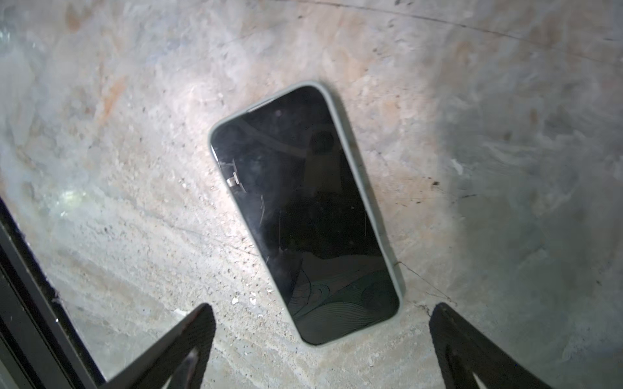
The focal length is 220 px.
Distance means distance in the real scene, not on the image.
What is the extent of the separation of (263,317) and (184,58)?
164mm

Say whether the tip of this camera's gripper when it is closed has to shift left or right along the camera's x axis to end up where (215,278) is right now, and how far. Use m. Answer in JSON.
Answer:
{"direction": "left", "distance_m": 0.071}

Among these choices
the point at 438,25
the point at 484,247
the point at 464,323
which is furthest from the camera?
the point at 484,247

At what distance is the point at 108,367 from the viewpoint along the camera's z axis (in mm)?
164

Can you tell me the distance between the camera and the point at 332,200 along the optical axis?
0.430 feet

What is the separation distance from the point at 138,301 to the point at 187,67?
0.498 ft

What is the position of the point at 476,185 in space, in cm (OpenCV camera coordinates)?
(9.8, -0.3, 13.8)

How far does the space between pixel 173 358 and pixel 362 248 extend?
10.0cm

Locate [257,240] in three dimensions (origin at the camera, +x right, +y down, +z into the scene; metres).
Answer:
(-0.039, 0.028, 0.136)

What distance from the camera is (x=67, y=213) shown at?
14.3 centimetres

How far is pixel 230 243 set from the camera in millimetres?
147

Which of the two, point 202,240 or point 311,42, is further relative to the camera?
point 202,240

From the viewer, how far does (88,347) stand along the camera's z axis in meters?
0.161

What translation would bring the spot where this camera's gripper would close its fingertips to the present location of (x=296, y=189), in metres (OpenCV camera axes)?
(-0.013, -0.052, 0.036)

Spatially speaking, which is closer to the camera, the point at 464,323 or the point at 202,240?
the point at 464,323

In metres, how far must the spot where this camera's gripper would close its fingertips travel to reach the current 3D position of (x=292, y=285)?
0.050

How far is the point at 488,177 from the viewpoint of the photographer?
13.7 cm

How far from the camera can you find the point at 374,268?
138 mm

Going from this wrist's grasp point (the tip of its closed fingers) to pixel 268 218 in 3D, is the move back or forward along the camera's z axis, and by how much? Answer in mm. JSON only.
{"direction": "forward", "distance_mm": 39}

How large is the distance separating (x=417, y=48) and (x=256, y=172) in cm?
11.3

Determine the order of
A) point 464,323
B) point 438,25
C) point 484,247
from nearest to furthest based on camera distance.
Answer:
point 464,323, point 438,25, point 484,247

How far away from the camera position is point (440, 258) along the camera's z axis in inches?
5.78

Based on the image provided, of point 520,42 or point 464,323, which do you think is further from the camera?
point 520,42

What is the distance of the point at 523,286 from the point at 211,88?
236mm

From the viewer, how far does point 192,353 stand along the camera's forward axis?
8.5 centimetres

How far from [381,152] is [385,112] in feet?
0.071

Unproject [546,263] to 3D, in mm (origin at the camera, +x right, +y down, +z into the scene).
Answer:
(152, 45, 147)
